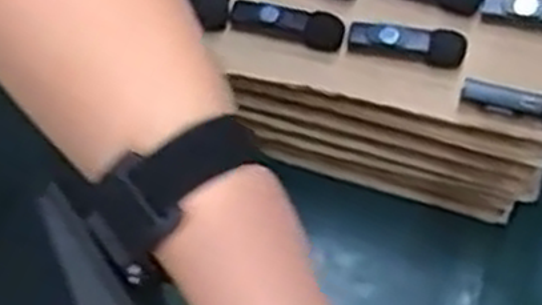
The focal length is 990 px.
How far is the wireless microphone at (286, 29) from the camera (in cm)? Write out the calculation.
Edges: (230, 9), (344, 37)
Real span across the line of sight ≈ 6.6 cm
Apparent span = sqrt((344 - 230)^2 + (37 - 9)^2) = 117 px
Distance = focal length * real span / apparent span = 990 * 6.6 / 117 = 55.8 cm
